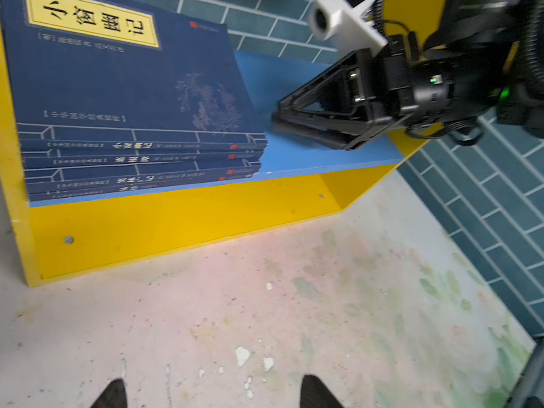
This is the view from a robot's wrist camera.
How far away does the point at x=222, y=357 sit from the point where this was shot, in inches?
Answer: Its depth is about 12.6 inches.
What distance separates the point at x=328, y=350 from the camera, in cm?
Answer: Estimated at 40.8 centimeters.
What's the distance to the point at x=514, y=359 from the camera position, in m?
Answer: Looks like 0.632 meters.
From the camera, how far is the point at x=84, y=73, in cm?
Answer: 18.3 centimeters from the camera.
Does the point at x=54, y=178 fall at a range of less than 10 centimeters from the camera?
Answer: nope
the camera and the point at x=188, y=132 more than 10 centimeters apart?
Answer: yep
